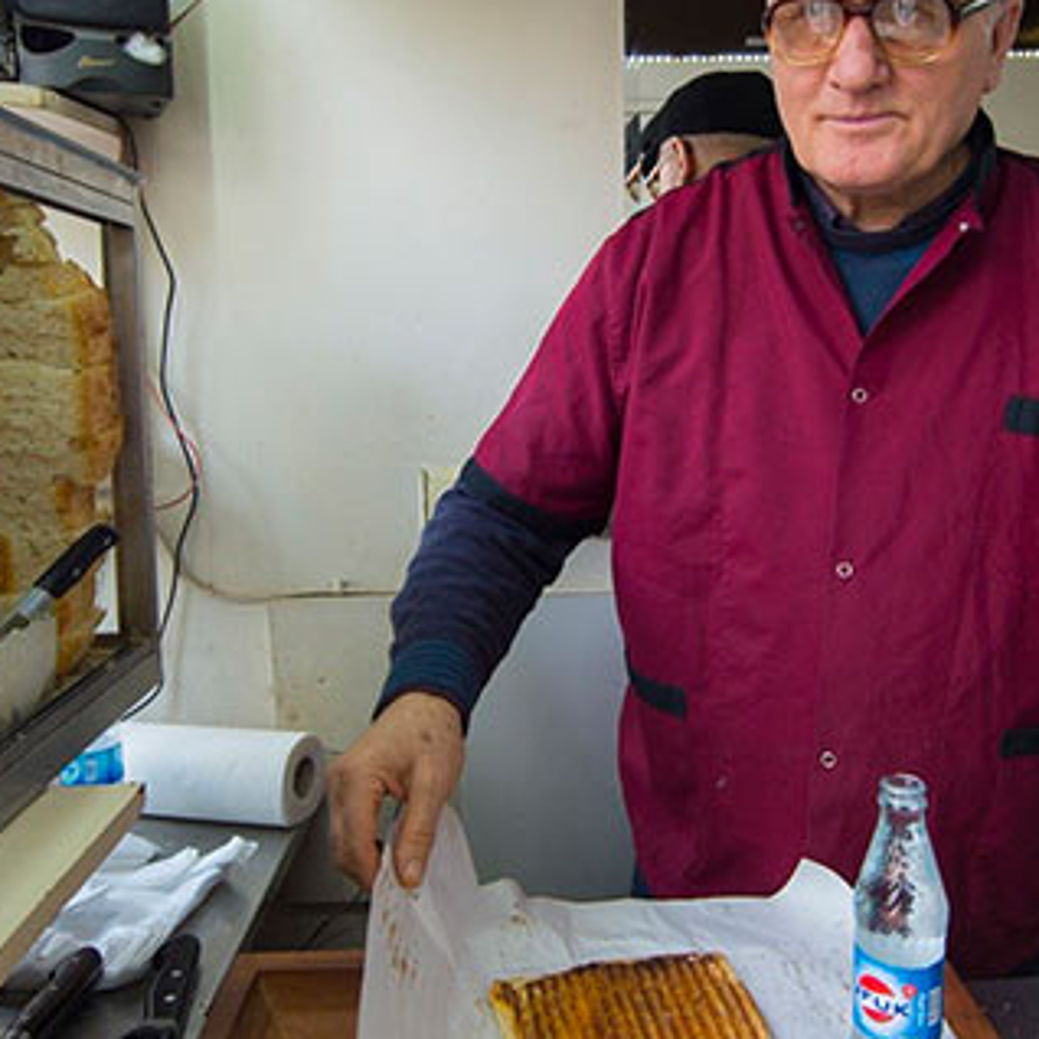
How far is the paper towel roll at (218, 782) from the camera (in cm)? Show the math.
Opposite edges: (122, 770), (325, 782)
Physical size: about 32.2 cm
Size in the image = sqrt((325 - 122)^2 + (782 - 770)^2) = 203 px
Focal length: about 1200 px
Distance from the camera = focal length * physical size / size in the image = 1200 * 32.2 / 203 = 190.3 cm
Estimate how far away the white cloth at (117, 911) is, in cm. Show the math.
Opposite edges: (8, 987), (253, 844)
Physical size: about 35.1 cm
Size in the image = sqrt((253 - 8)^2 + (987 - 844)^2) = 284 px
Distance from the camera = focal length * physical size / size in the image = 1200 * 35.1 / 284 = 148.3 cm
